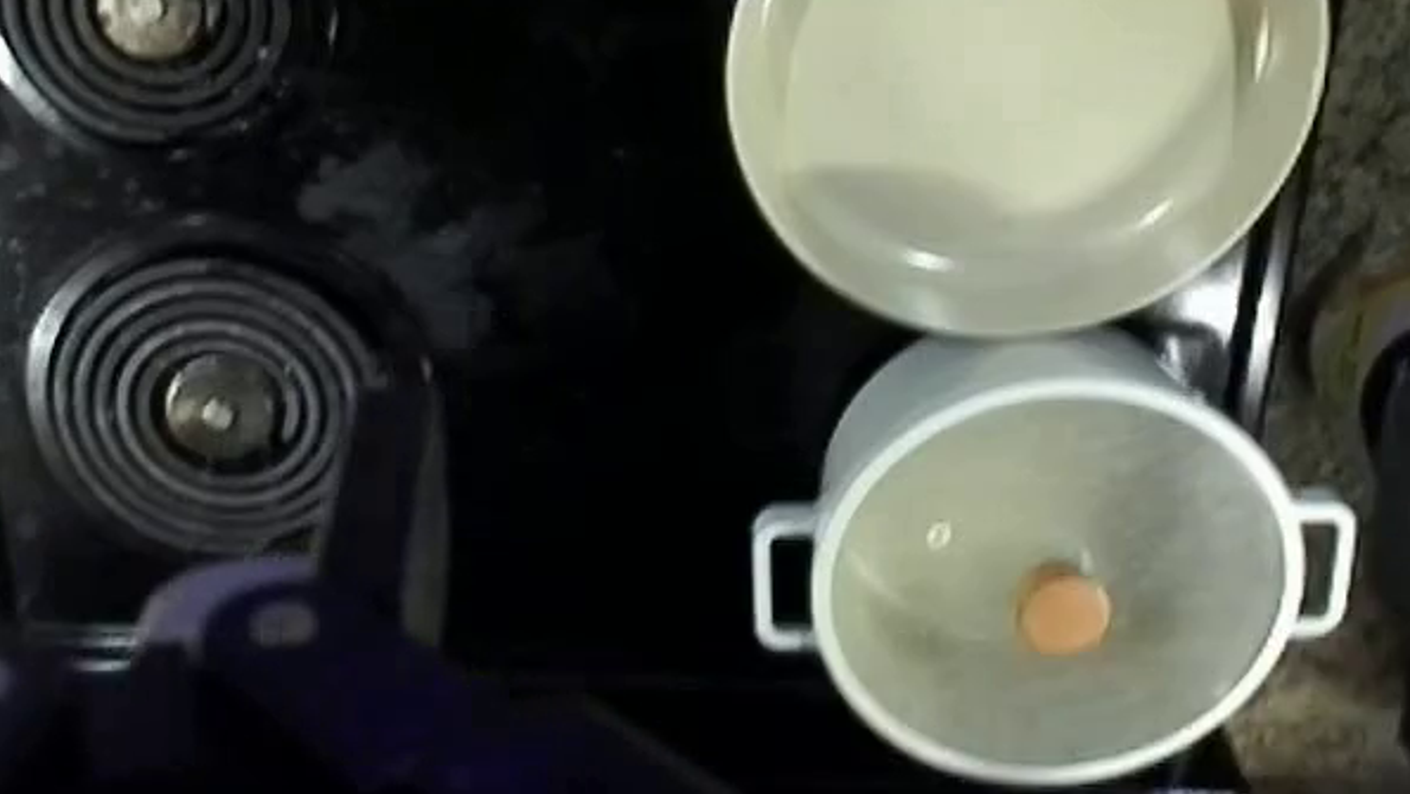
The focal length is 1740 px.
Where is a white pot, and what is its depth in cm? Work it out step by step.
Position in the image: (1032, 460)
Edges: (906, 752), (1188, 391)
Size in the image = √((1188 - 906)² + (752 - 391)²) = 458 px
Real size ≈ 24.0 cm
Depth = focal length · real size / size in the image = 1740 · 24.0 / 458 = 91.2 cm
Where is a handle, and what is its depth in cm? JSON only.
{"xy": [1316, 508], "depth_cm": 90.4}
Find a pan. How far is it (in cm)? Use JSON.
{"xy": [1032, 15], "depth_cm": 75.5}
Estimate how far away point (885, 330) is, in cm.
81.2
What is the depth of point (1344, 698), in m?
1.07
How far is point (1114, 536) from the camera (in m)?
0.93
